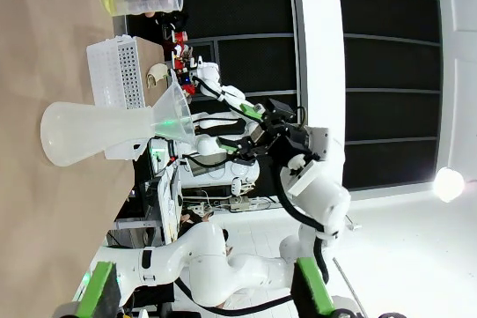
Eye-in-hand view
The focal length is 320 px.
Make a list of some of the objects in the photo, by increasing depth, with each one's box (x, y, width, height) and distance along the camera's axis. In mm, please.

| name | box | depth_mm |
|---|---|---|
| clear plastic funnel | [40, 102, 116, 64] | 432 |
| white plastic basket | [87, 35, 61, 125] | 635 |
| round ceiling lamp | [433, 167, 33, 36] | 2662 |

